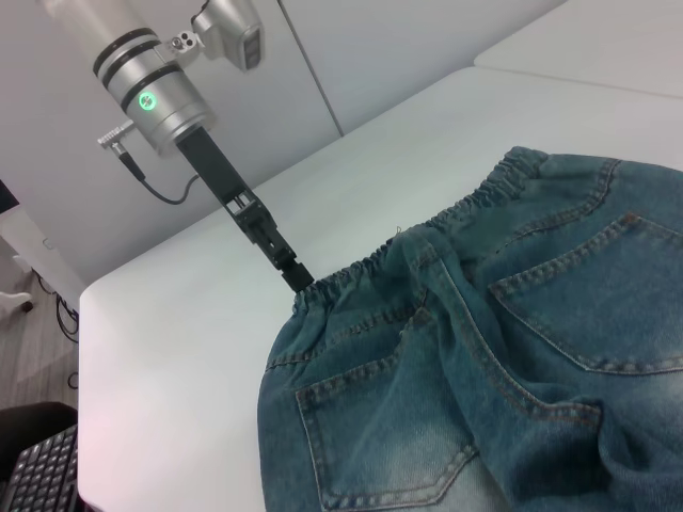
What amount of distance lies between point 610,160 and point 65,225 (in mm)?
624

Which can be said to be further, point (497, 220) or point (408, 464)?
point (497, 220)

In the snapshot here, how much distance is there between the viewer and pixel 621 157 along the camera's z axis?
532mm

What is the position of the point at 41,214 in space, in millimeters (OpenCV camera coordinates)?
(-367, -51, 779)

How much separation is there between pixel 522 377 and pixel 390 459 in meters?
0.09

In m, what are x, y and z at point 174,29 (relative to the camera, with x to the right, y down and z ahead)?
(-0.194, -0.255, 0.727)

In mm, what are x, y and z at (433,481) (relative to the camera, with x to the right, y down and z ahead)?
(45, 118, 341)

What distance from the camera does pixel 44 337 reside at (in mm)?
2286

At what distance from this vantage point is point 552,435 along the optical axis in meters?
0.31

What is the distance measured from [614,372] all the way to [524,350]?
5.6cm

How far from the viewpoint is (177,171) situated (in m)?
0.82

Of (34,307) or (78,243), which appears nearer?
(78,243)

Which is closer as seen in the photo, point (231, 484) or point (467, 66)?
point (231, 484)

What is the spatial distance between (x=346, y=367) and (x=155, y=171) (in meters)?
0.47

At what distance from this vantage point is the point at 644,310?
0.38 m

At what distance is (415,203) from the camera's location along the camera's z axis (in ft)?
2.05

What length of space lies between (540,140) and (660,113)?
10.4cm

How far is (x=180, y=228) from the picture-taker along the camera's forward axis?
33.81 inches

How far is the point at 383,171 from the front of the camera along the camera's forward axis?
2.376 ft

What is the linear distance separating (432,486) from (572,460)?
74 mm

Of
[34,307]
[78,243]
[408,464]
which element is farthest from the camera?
[34,307]

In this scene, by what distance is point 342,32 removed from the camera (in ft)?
2.66

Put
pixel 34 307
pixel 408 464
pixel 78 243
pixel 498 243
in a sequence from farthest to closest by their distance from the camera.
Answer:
pixel 34 307 → pixel 78 243 → pixel 498 243 → pixel 408 464
